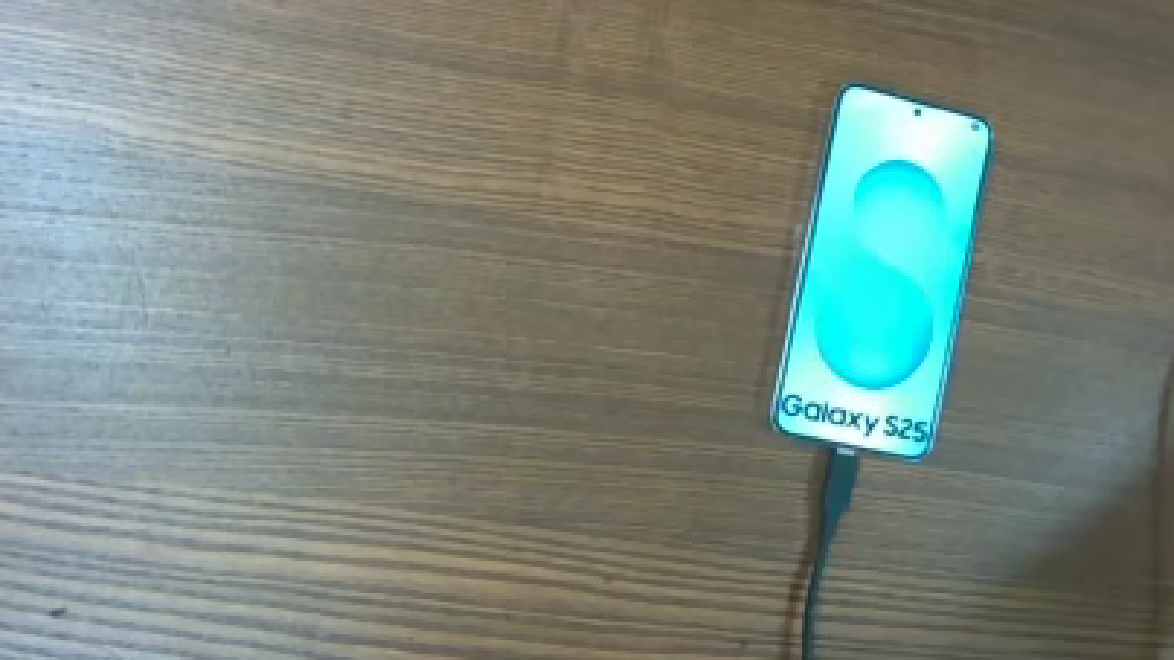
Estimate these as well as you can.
required jaw opening for the phone (cm):
7.0
sensor-to-phone distance (cm):
39.1
